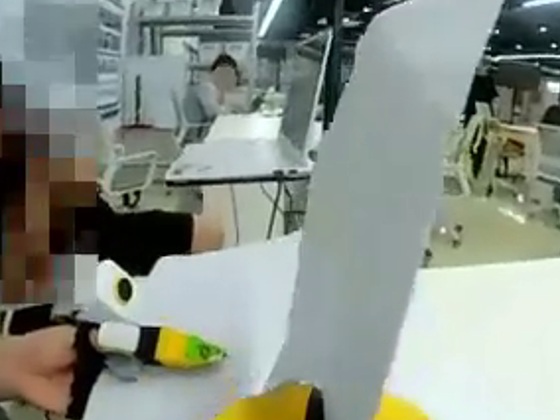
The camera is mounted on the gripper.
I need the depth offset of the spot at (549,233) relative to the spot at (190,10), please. about -5.0 ft
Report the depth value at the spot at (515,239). about 9.4 ft
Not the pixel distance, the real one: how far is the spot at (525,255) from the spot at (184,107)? about 10.8 ft
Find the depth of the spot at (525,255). about 8.5 ft
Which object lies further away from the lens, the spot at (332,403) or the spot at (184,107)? the spot at (184,107)
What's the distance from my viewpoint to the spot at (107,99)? about 12.2 ft
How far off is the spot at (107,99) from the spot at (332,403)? about 13.7 ft
